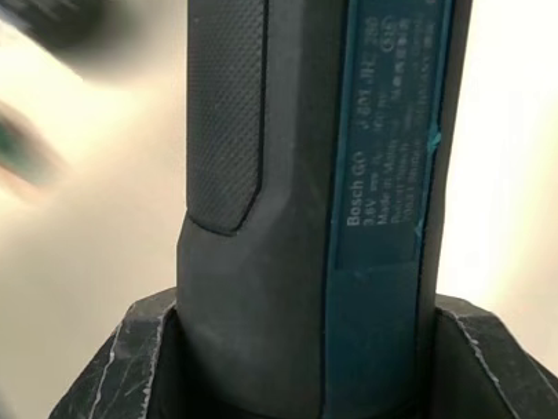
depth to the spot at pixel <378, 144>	6 cm.
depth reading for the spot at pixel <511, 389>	6 cm.
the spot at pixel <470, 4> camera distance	7 cm.
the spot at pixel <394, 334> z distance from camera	7 cm.
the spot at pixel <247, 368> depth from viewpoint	7 cm.
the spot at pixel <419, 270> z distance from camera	7 cm.
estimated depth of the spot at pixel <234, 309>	7 cm.
